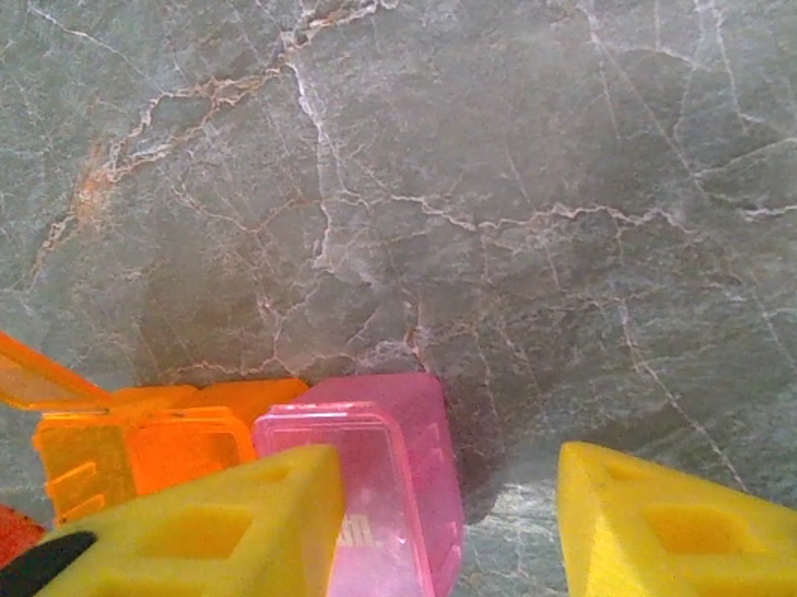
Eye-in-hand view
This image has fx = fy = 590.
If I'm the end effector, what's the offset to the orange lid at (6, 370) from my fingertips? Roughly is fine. Left by 8cm, then up by 1cm, then forward by 1cm.
